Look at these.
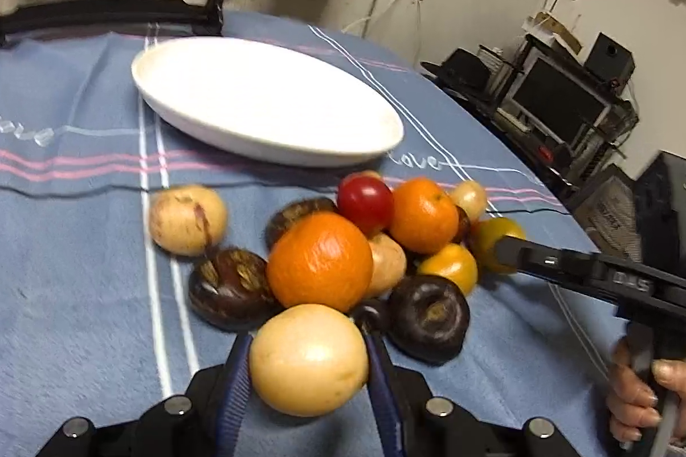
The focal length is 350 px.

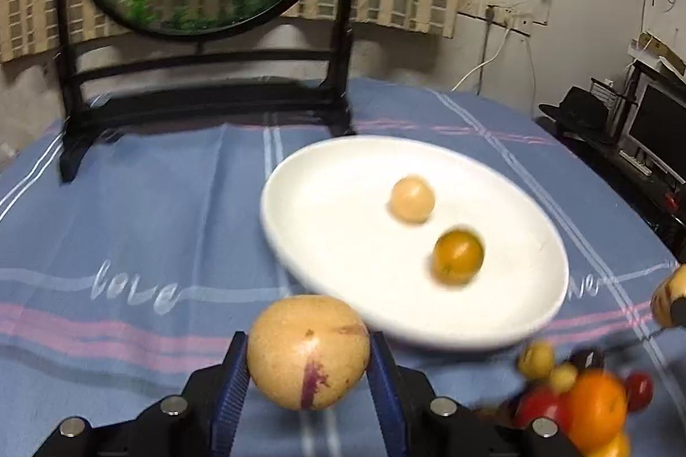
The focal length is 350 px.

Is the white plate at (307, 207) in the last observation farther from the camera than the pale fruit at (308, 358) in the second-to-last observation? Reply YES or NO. YES
